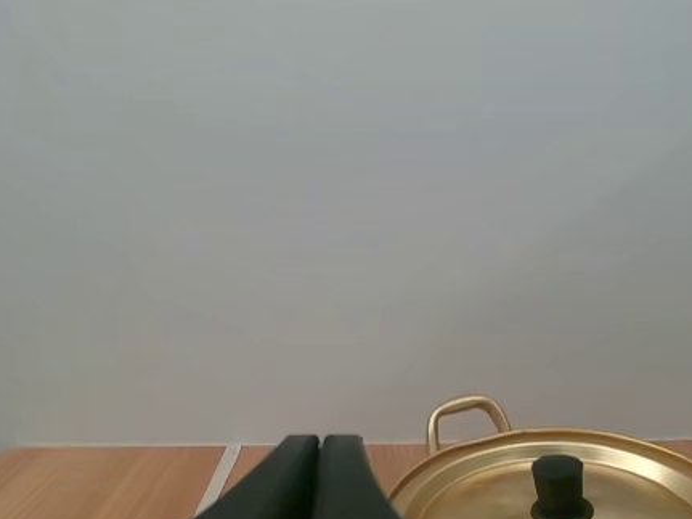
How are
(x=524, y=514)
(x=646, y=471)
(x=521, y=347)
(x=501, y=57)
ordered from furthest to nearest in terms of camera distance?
1. (x=521, y=347)
2. (x=501, y=57)
3. (x=646, y=471)
4. (x=524, y=514)

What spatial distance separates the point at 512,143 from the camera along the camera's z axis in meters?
0.43

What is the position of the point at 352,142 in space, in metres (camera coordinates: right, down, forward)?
(0.005, -0.081, 0.443)

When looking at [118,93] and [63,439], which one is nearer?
[118,93]

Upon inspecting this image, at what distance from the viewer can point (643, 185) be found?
43.0 centimetres

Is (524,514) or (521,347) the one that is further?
(521,347)

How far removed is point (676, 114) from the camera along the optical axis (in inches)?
16.34

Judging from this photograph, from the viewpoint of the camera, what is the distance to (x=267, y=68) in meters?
0.43

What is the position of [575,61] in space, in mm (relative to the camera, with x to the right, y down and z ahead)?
(153, -131, 413)

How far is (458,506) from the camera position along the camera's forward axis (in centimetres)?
29.9

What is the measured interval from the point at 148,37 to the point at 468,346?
12.34 inches

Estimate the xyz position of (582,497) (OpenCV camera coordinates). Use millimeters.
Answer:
(107, 108, 269)

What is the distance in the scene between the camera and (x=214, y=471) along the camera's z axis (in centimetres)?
47.7

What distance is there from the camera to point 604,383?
470 mm

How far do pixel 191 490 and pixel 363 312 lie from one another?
183 mm

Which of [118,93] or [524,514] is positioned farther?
[118,93]

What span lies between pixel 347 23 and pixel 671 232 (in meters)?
0.27

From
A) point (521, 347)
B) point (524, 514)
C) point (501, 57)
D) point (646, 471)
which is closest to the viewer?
point (524, 514)

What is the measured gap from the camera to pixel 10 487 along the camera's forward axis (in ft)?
1.56

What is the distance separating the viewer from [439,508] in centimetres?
30.2

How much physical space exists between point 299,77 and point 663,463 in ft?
1.07

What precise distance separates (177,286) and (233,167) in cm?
10.3

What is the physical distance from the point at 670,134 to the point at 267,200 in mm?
286
